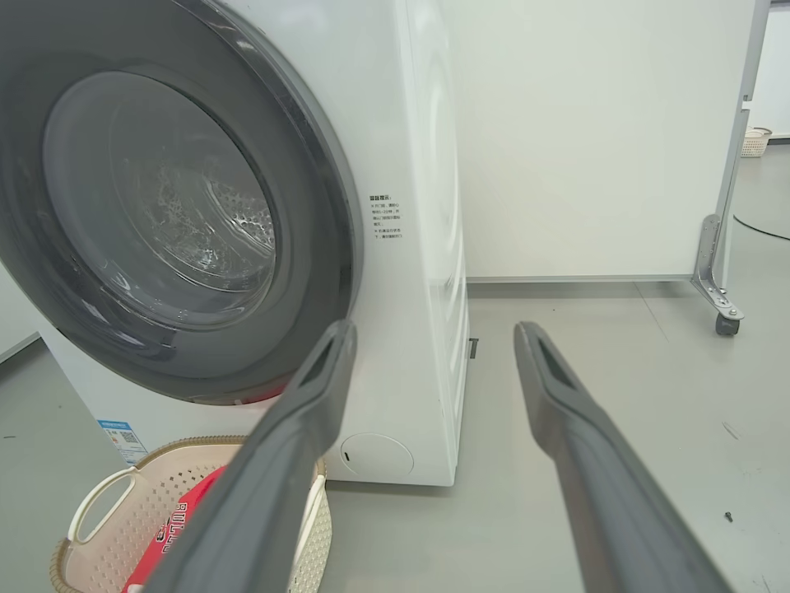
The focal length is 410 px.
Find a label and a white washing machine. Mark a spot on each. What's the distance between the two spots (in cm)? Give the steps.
Label: pixel (383, 204), depth ≈ 38.6 cm
White washing machine: pixel (201, 142), depth ≈ 39.8 cm
Offset across the image ≈ 19.2 cm
Depth offset = 39.8 − 38.6 = 1.2 cm
Straight-line distance = √(offset across the image² + depth offset²) = √(19.2² + 1.2²) = 19.2 cm
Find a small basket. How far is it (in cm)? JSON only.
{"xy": [95, 558], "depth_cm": 45.5}
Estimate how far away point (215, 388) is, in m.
0.460
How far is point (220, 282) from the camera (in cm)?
50.0
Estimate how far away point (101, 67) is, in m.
0.331
